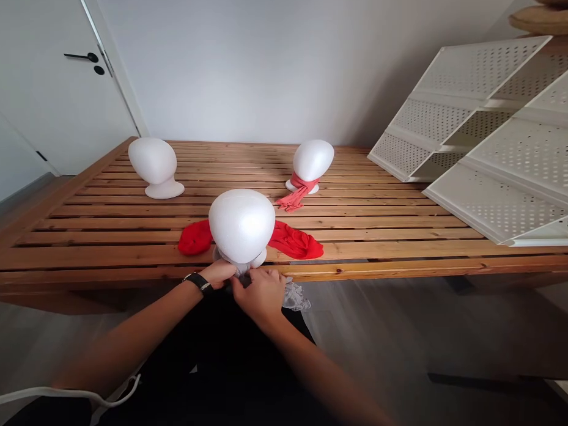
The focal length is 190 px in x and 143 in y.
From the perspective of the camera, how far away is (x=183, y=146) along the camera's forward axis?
43.70 inches

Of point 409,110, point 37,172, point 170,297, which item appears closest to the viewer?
point 170,297

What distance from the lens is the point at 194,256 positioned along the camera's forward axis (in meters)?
0.540

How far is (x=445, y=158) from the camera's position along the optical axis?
1377mm

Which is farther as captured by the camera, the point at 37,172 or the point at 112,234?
the point at 37,172

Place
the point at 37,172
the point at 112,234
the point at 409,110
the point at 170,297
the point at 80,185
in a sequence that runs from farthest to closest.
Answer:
1. the point at 37,172
2. the point at 409,110
3. the point at 80,185
4. the point at 112,234
5. the point at 170,297

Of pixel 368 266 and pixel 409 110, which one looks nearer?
pixel 368 266

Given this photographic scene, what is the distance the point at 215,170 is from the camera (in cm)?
95.6

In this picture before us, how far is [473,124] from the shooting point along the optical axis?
1.159 m

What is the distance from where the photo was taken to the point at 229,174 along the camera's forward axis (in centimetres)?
96.0

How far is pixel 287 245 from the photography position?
0.624 m

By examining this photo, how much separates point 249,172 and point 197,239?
0.604 meters

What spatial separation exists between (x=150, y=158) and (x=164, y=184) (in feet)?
0.476

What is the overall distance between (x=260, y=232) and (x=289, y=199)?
1.337 feet

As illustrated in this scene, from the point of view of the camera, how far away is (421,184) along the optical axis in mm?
1226

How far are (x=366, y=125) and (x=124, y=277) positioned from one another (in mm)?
1991

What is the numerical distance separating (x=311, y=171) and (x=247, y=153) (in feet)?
1.964

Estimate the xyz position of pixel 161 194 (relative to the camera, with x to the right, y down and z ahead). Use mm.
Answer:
(-507, -104, 710)

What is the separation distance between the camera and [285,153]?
129.7cm

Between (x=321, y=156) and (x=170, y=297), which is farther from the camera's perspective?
(x=321, y=156)

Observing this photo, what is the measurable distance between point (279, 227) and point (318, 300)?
2.124ft

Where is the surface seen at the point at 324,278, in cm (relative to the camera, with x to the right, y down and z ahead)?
(11.8, 26.9, 62.4)

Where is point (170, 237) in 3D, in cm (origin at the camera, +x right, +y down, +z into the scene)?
(-38.4, 10.9, 58.6)
